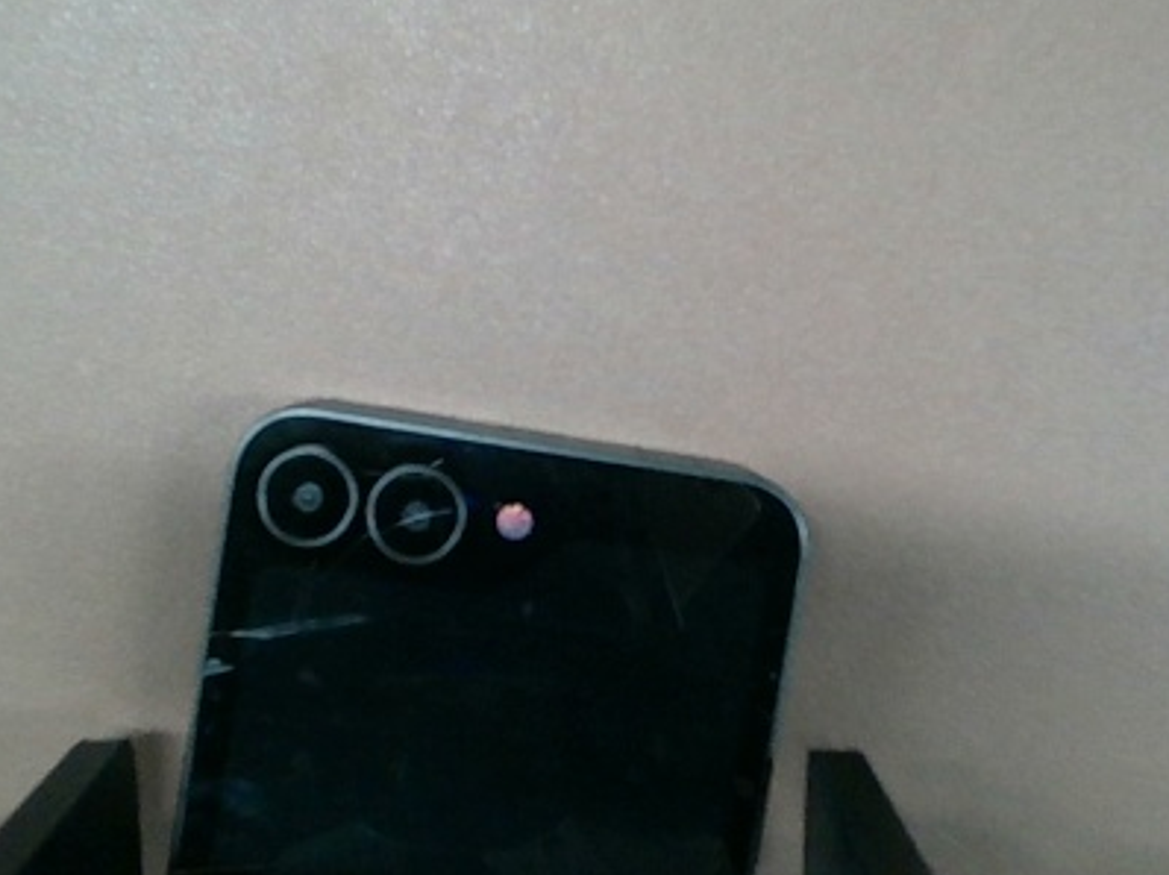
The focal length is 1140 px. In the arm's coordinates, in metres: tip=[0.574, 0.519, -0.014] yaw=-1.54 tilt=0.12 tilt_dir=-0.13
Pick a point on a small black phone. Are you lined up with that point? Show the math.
Small black phone: at (480, 767)
Spot straight below the gripper: (481, 776)
Offset right in the image: about 0.000 m
Offset up in the image: about 0.008 m
Image right, in the arm's axes = (cos(yaw), sin(yaw)) = (cos(-1.54), sin(-1.54)) = (0.031, -1.000)
Image up, in the arm's axes = (-sin(yaw), cos(yaw)) = (1.000, 0.031)
Move = offset right * image right + offset up * image up = 0.000 * (0.031, -1.000) + 0.008 * (1.000, 0.031) = (0.008, 0.000) m
Goal = tip + move = (0.574, 0.519) + (0.008, 0.000) = (0.582, 0.519) m
Length of the move = sqrt(0.008^2 + 0.000^2) = 0.008 m
Lined up (within 0.02 m)? 0.008 < 0.02, so yes
